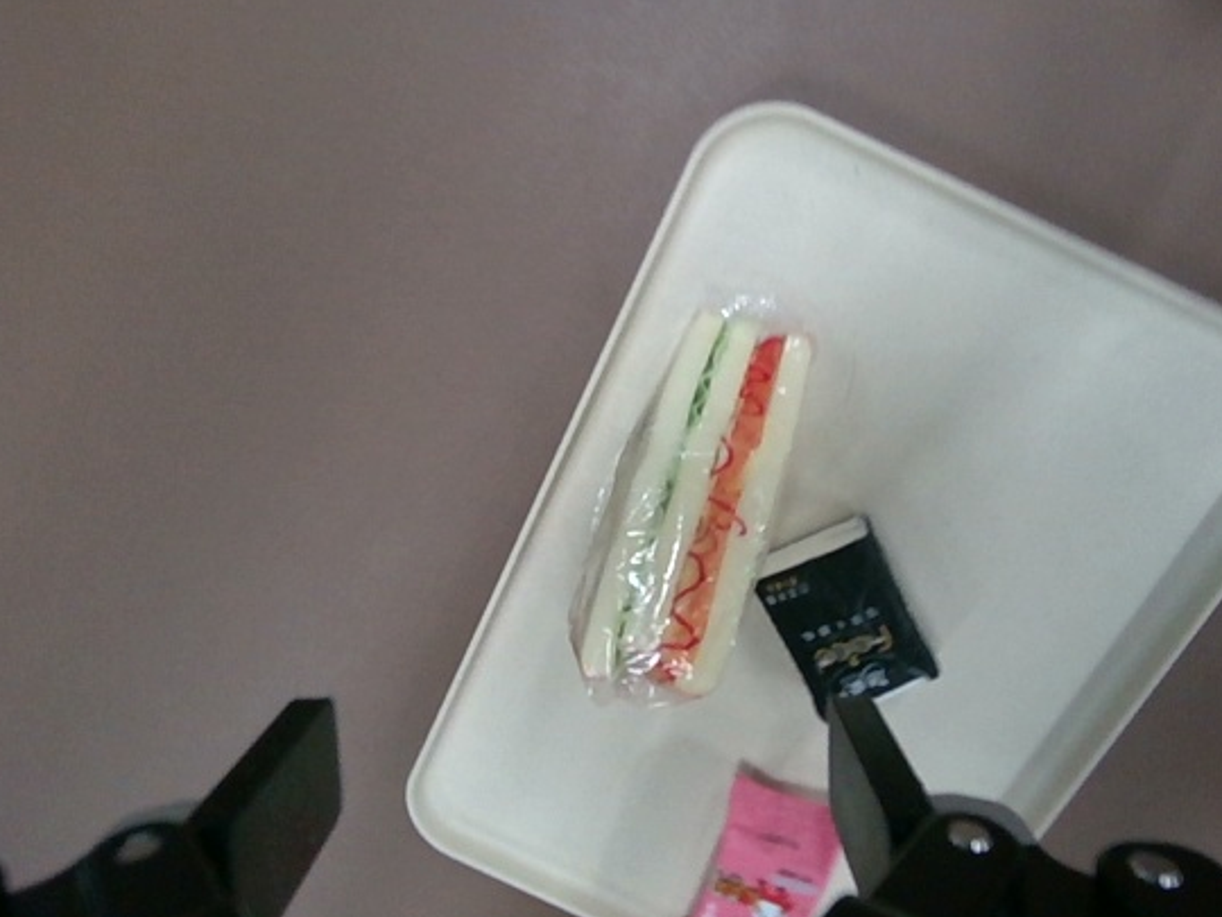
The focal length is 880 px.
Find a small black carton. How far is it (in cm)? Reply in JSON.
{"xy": [845, 616], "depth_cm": 34.4}
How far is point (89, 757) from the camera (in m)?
0.45
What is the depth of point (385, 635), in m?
0.41
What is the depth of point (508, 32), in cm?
33.0
